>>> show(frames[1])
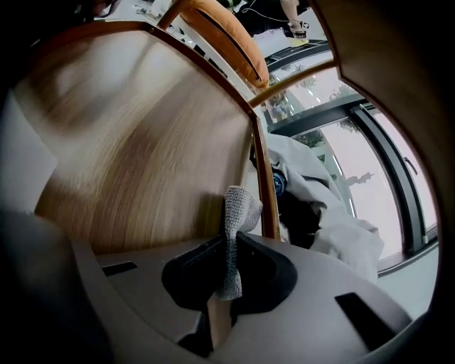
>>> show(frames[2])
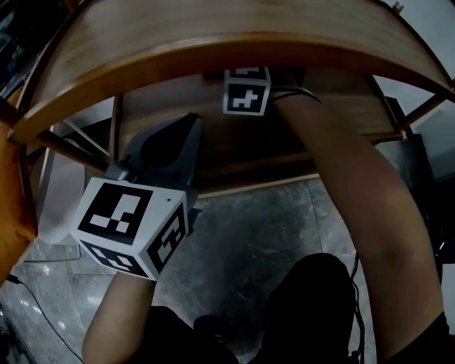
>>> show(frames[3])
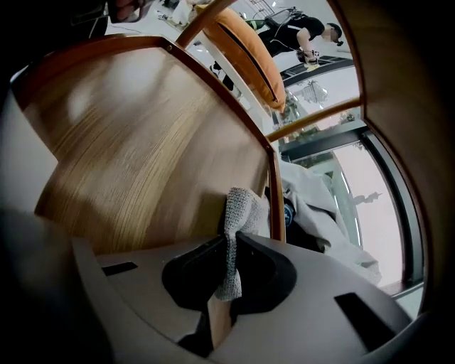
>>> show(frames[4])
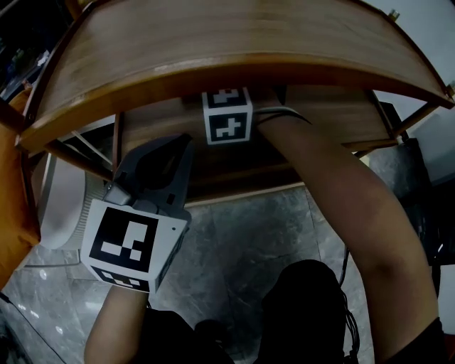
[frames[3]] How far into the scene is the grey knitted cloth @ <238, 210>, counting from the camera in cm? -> about 10.5 cm
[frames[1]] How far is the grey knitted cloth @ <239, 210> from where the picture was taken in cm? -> about 10.3 cm
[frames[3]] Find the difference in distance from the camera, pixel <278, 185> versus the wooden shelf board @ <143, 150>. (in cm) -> about 12.1 cm
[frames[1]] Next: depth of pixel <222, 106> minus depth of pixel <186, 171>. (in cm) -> about 5.7 cm
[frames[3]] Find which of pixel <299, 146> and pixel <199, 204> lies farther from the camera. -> pixel <299, 146>
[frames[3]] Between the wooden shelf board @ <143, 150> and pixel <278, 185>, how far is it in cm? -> about 18.8 cm
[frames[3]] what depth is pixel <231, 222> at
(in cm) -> about 10.2 cm
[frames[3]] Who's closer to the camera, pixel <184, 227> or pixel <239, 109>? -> pixel <184, 227>
